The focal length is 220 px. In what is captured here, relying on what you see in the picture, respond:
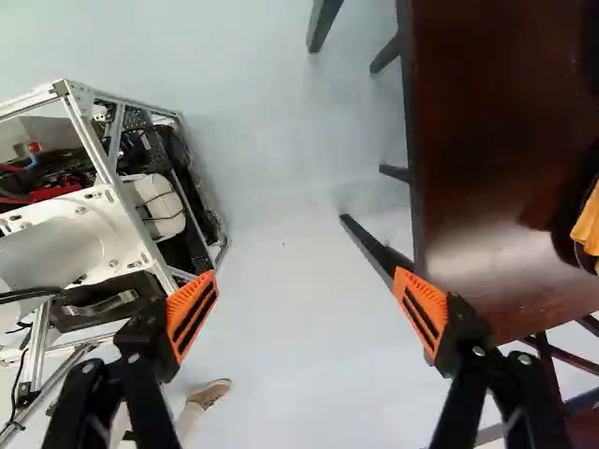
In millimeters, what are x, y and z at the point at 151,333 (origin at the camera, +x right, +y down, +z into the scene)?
(-77, 49, 109)

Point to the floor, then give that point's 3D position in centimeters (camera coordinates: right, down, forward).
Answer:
(280, 318), at (-15.0, 46.6, 122.2)

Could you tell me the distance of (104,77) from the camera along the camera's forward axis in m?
0.792

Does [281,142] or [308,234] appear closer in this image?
[281,142]

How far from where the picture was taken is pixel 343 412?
5.069 ft

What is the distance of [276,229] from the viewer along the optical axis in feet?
3.419

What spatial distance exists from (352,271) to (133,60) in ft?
4.066

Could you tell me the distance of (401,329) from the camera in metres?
1.329

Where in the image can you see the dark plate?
(585, 259)

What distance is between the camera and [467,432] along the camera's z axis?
0.252ft

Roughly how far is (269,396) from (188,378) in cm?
50.6

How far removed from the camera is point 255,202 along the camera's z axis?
988 millimetres

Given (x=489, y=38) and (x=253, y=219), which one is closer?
(x=489, y=38)

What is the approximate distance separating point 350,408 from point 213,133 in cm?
185.9

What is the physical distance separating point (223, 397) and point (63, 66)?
1785 millimetres

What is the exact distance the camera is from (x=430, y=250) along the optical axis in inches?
12.34

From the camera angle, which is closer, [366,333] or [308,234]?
[308,234]

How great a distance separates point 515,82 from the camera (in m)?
0.246

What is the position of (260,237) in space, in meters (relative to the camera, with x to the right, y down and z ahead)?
(-0.220, 0.018, 1.049)
